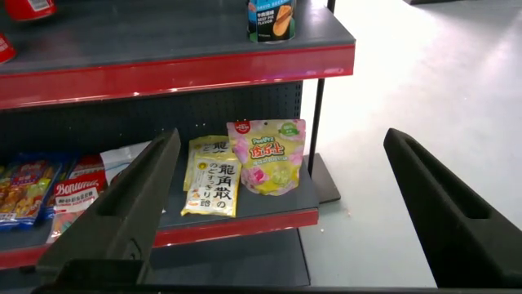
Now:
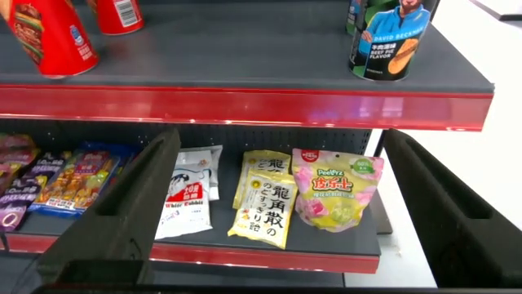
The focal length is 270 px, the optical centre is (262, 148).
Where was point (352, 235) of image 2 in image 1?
[294, 195]
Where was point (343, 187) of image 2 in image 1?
[277, 151]
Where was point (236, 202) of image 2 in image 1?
[186, 185]
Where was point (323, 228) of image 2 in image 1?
[268, 193]
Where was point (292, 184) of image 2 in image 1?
[236, 160]
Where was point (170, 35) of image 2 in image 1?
[89, 27]
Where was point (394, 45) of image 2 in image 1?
[272, 11]
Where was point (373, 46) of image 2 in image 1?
[257, 15]
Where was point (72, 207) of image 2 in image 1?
[13, 219]
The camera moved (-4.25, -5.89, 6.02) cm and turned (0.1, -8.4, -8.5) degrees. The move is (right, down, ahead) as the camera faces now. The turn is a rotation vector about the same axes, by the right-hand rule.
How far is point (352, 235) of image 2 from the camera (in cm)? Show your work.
Same point in image 1: (294, 195)
Lens distortion: small
Corrected for the turn = (294, 195) rotated by (-0.1, 8.4, 8.5) degrees = (327, 204)
Parallax in y = 204 - 235 = -31 px
Pixels from centre = 204 - 148 = 56 px
Depth = (focal length * move down - pixels from centre * move ahead) / parallax = (270 * (-5.89) - 56 * 6.02) / (-31) = (-1590.3 - 337.12) / (-31) = -1927.42 / (-31) = 62.2 cm
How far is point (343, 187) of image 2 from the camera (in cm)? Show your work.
Same point in image 1: (277, 151)
Lens distortion: small
Corrected for the turn = (277, 151) rotated by (-0.1, 8.4, 8.5) degrees = (317, 157)
Parallax in y = 157 - 187 = -30 px
Pixels from centre = 157 - 148 = 9 px
Depth = (focal length * move down - pixels from centre * move ahead) / parallax = (270 * (-5.89) - 9 * 6.02) / (-30) = (-1590.3 - 54.18) / (-30) = -1644.48 / (-30) = 54.8 cm
